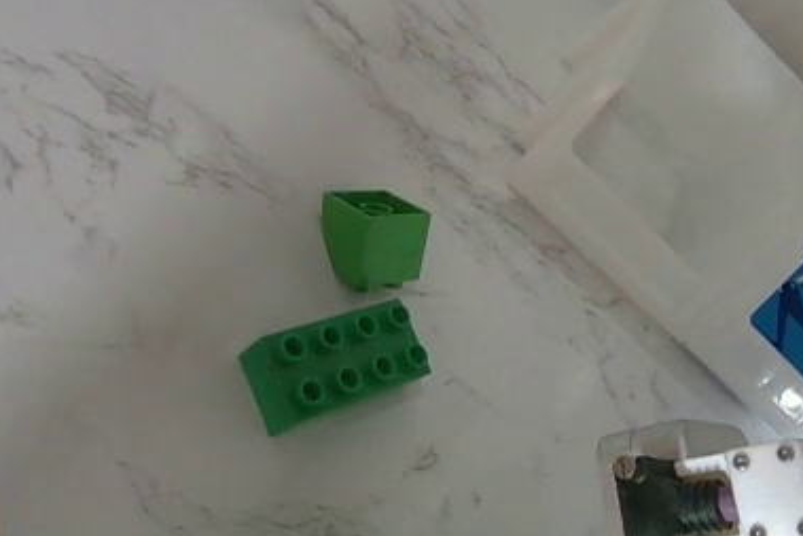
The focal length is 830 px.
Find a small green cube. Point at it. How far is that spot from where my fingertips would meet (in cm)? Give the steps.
Where the fingertips would meet: pixel (408, 522), depth ≈ 9.5 cm
Small green cube: pixel (376, 229), depth ≈ 31.4 cm
Ahead = object depth - fingertip depth = 31.4 - 9.5 = 21.9 cm
Right of the fingertips ≈ -1.0 cm
Down from the fingertips ≈ -4.2 cm
Straight-line distance = √(ahead² + right² + down²) = √(21.9² + (-1.0)² + (-4.2)²) = 22.3 cm
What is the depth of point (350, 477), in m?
0.297
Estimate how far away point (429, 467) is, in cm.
31.8
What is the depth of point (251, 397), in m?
0.289
